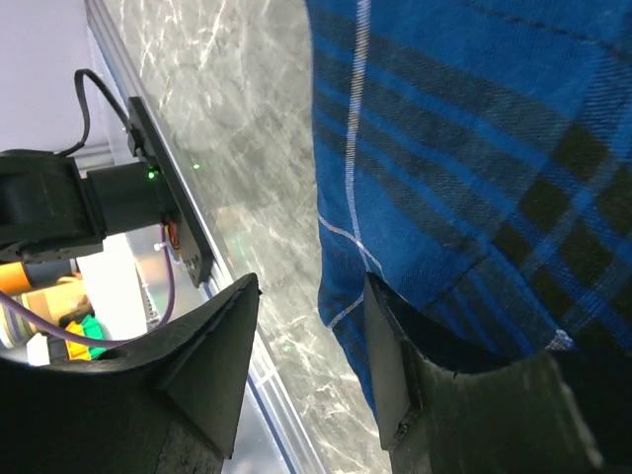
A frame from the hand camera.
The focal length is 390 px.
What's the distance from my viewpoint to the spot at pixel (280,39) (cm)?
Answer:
About 16.3 cm.
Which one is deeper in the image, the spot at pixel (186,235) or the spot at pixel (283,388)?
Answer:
The spot at pixel (186,235).
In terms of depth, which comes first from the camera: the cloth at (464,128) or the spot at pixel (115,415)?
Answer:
The spot at pixel (115,415).
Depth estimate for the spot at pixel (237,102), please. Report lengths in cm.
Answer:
About 21.4 cm.
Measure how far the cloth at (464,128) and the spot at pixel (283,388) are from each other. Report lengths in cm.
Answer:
About 24.1 cm.
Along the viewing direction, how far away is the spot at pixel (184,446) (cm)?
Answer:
About 7.5 cm.
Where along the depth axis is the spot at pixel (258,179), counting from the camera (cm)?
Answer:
About 21.9 cm.
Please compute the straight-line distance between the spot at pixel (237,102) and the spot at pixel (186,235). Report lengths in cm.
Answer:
About 17.7 cm.
